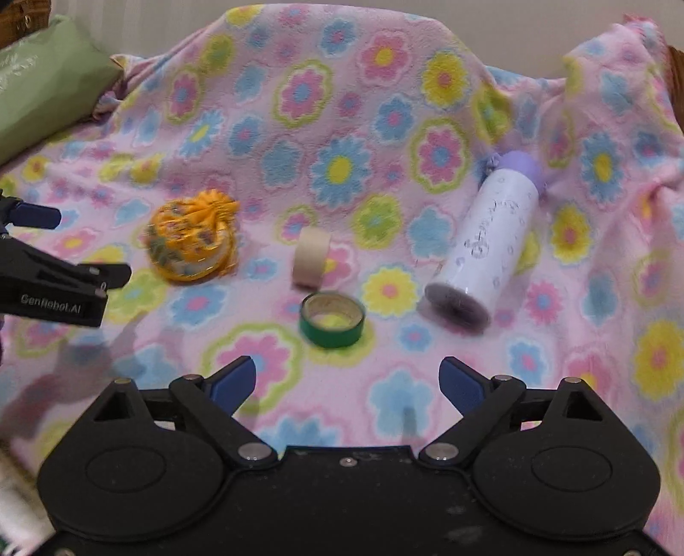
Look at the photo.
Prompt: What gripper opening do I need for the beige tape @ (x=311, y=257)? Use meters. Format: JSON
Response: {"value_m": 0.025}

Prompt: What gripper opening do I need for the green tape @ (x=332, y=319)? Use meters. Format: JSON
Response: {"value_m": 0.046}

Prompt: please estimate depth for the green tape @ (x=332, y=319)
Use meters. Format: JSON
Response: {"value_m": 0.231}

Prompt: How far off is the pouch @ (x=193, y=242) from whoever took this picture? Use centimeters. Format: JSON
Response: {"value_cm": 23.2}

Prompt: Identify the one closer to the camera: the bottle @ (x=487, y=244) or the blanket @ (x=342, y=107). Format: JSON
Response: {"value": "bottle"}

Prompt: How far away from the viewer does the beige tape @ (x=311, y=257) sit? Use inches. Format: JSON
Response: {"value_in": 9.5}

